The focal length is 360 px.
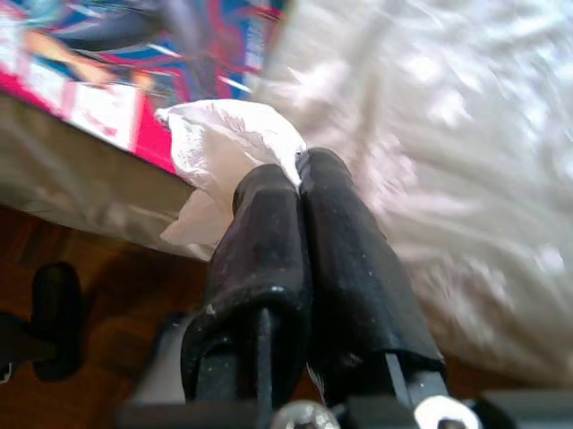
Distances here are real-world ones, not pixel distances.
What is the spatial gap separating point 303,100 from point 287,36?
0.142ft

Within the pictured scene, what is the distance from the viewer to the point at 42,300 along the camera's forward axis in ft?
2.074

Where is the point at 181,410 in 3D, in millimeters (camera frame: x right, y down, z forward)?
(-14, 27, 48)

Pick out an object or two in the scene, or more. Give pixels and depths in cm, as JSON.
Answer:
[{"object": "crumpled white tissue", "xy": [229, 147], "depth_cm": 10.4}]

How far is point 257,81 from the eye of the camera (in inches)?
9.15

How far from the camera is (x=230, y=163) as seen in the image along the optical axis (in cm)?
10.4

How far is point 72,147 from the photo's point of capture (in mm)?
239

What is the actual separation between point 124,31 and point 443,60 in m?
0.211

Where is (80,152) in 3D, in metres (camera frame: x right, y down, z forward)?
(-0.136, -0.040, 0.240)

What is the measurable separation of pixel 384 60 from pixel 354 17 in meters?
0.035

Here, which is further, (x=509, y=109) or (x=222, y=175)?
(x=509, y=109)

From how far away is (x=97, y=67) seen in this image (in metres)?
0.218

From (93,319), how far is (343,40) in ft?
2.151

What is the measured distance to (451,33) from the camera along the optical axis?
24.9 cm

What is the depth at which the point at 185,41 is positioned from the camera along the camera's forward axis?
0.721ft

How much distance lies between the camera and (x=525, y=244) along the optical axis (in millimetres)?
252

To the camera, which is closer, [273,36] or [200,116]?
[200,116]

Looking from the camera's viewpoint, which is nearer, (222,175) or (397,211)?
(222,175)
